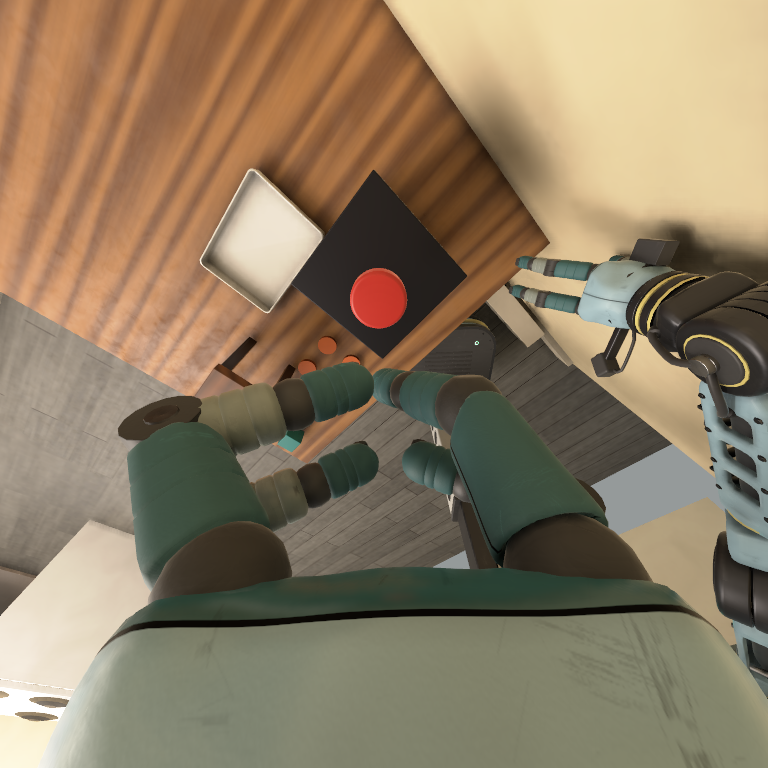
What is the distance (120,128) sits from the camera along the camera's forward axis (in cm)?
45.1

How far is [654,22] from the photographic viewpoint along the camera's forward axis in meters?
0.170

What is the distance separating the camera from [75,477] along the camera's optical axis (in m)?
2.066

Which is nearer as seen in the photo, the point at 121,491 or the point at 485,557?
the point at 485,557

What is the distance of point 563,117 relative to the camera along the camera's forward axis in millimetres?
283

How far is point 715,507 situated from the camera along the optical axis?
2214 mm

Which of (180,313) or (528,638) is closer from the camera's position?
(528,638)

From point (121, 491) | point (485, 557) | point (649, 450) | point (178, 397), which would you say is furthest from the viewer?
point (121, 491)

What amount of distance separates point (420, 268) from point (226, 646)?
370mm

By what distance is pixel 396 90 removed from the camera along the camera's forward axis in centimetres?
43.2

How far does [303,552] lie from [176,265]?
9.129 feet

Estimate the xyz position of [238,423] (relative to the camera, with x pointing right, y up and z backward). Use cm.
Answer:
(-3.7, -1.0, -7.2)

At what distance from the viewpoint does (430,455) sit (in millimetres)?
107

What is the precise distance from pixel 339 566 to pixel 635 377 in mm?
2941

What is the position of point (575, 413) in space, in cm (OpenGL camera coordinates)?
(122.8, -18.9, -181.2)

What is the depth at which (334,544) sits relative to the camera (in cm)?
257.9

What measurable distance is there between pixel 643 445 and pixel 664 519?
1003mm

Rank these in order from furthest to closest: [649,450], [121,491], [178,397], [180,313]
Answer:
[121,491], [649,450], [180,313], [178,397]

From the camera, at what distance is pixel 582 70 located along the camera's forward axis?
229mm

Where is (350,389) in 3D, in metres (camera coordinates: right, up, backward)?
(-0.010, -0.002, -0.086)

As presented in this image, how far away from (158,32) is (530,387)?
1.846 meters

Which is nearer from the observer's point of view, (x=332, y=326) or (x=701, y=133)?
(x=701, y=133)

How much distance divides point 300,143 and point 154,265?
367 millimetres
